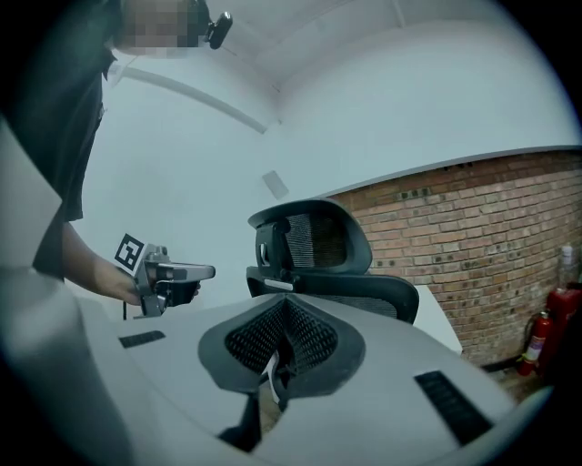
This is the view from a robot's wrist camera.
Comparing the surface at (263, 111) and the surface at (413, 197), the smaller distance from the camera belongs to the surface at (413, 197).
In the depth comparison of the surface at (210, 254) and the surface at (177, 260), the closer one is the surface at (177, 260).
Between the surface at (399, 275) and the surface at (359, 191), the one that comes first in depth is the surface at (399, 275).
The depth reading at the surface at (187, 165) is 645mm.
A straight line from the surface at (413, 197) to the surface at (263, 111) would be 1496mm long.
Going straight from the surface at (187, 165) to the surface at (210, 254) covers 535mm.
